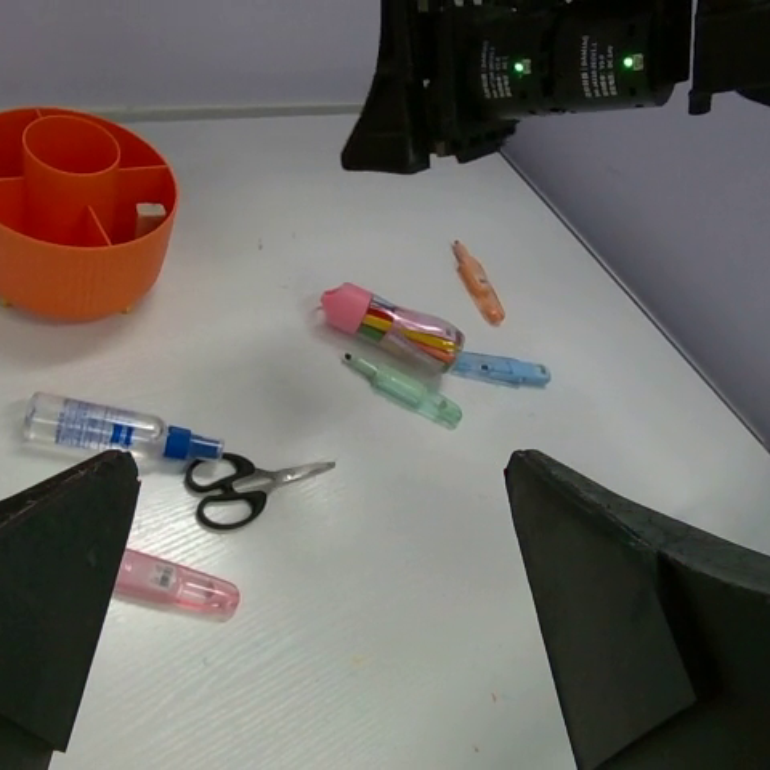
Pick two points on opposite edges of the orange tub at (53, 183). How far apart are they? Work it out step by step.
True size ≈ 14.3 cm
Edge pixels: (31, 311), (81, 112)
Size in the image = √((81 - 31)² + (311 - 112)²) = 205 px
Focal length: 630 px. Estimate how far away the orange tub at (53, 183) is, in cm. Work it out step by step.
Depth = focal length × true size / size in the image = 630 × 14.3 / 205 = 43.9 cm
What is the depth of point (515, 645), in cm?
46.5
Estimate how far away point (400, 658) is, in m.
0.427
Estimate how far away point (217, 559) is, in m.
0.419
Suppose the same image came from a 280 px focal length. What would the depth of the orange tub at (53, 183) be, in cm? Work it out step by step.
Depth = focal length × true size / size in the image = 280 × 14.3 / 205 = 19.5 cm
